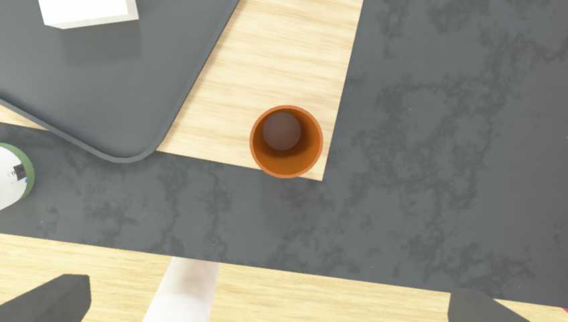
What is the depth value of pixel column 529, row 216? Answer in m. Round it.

about 0.47 m

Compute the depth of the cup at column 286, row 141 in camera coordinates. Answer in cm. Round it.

about 43 cm

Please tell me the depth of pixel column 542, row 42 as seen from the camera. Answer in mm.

about 431 mm

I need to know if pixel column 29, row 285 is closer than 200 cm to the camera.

yes

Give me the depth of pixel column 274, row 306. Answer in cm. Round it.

about 138 cm

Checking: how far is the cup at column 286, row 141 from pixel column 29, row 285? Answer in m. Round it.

about 1.30 m

